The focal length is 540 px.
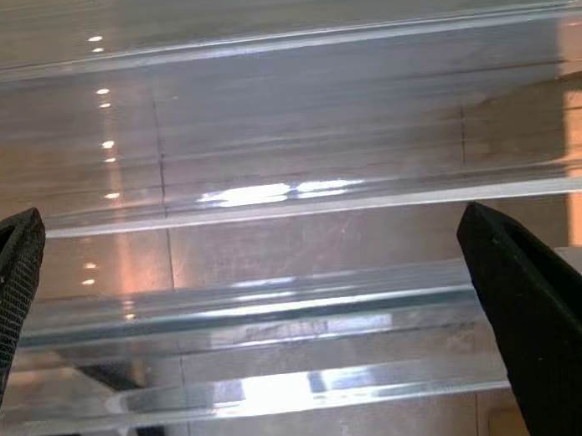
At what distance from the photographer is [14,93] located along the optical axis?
1.044 ft

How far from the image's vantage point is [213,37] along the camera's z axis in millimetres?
313

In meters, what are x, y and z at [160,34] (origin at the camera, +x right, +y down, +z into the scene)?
(-0.076, -0.106, 0.309)

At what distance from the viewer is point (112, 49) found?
0.306 m

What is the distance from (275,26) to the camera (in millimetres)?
318

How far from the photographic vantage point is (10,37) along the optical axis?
29.7 centimetres

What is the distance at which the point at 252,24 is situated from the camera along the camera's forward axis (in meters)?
0.316

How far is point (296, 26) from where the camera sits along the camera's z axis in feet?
1.049

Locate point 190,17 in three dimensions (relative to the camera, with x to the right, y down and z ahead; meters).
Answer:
(-0.058, -0.115, 0.310)

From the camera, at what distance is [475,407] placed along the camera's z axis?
1.188 metres

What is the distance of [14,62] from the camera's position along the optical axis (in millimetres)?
298
